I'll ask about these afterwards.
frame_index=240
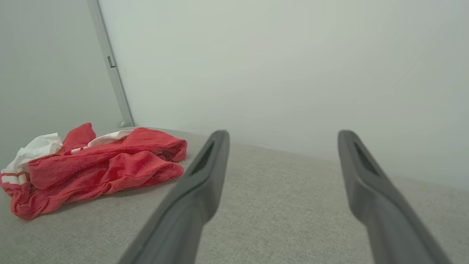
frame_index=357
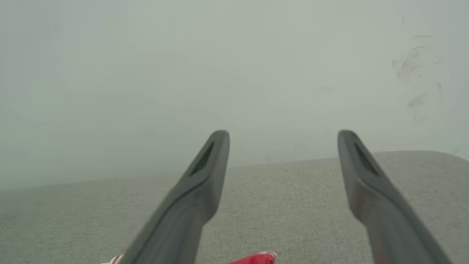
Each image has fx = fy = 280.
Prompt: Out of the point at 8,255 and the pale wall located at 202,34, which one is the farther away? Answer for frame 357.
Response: The pale wall located at 202,34

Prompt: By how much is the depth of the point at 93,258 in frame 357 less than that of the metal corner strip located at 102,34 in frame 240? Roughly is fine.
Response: 605 millimetres

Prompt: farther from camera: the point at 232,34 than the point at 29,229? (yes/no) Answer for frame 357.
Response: Yes

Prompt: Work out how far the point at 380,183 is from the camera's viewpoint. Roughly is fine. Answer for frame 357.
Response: About 74 millimetres

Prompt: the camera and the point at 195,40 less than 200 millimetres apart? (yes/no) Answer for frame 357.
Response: No

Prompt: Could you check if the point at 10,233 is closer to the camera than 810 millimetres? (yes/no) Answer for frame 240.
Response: Yes

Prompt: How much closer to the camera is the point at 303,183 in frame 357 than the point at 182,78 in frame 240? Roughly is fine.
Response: 421 millimetres

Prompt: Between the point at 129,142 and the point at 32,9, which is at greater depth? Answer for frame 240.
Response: The point at 32,9

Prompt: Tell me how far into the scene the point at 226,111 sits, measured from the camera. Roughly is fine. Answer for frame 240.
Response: About 743 millimetres

